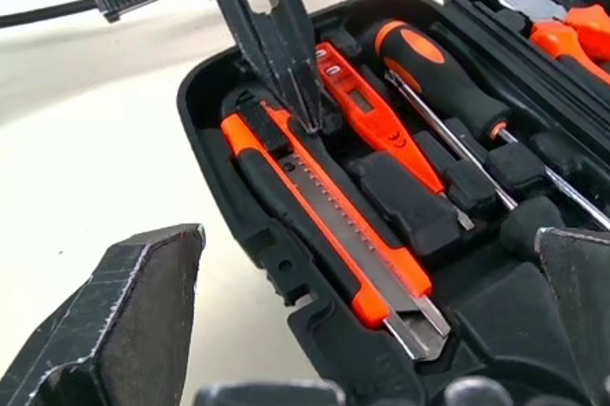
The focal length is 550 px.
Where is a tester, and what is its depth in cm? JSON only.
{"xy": [362, 113], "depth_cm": 23.9}
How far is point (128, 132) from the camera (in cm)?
27.1
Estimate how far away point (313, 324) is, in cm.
17.9
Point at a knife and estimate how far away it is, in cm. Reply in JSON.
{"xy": [330, 210], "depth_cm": 21.2}
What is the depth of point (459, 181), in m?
0.21
